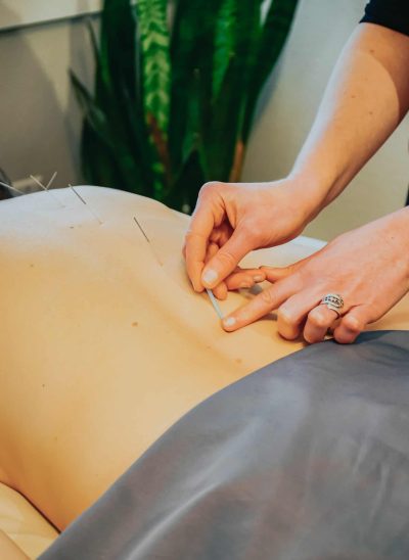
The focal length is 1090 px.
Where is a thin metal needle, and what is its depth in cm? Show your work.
Pixel: (148, 241)
Endpoints: (134, 216), (162, 266)
Size in pixels = sqrt((162 - 134)**2 + (266 - 216)**2) = 57 px
Real size ~ 5.3 cm
Depth = focal length * real size / size in pixels = 1090 * 5.3 / 57 = 101.4 cm
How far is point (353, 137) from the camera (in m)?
1.111
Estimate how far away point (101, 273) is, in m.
0.960
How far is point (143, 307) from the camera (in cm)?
93.6
